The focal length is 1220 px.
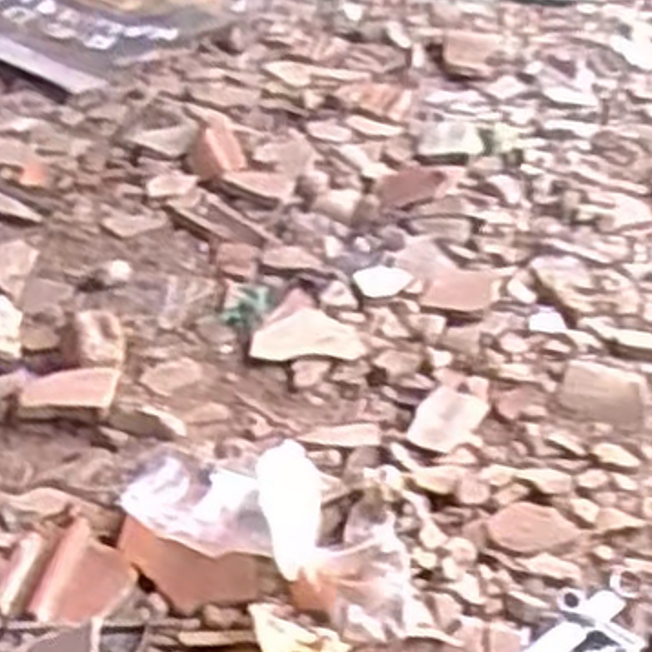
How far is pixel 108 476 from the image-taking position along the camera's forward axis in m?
0.900

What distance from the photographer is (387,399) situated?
1019 mm

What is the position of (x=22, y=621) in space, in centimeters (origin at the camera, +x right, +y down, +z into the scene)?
(-19.2, 18.7, 77.8)

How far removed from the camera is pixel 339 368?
1.036 m

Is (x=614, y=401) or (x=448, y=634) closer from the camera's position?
(x=448, y=634)

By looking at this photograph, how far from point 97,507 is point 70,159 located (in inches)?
20.01

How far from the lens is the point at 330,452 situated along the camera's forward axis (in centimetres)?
95.6

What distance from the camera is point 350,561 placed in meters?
0.828

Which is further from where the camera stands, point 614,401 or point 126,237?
point 126,237

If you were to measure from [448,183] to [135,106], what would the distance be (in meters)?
0.365

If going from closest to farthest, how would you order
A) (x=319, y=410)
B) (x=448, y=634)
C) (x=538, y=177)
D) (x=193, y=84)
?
1. (x=448, y=634)
2. (x=319, y=410)
3. (x=538, y=177)
4. (x=193, y=84)

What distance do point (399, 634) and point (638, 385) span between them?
14.55 inches

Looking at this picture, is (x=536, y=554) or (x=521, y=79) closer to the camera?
(x=536, y=554)

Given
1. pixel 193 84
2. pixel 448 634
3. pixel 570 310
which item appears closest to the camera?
pixel 448 634

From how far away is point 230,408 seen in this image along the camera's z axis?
0.990 meters

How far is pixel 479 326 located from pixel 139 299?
0.304m

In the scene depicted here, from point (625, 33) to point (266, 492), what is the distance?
3.603 feet

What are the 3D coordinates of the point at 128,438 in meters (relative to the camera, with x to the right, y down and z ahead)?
(-0.149, 0.085, 0.928)

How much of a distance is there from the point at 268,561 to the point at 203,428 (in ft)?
0.517

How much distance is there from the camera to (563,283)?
3.790ft

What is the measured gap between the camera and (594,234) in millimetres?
1231

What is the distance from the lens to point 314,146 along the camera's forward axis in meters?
1.356

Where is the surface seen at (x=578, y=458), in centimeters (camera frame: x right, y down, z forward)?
(20.3, 10.6, 97.5)
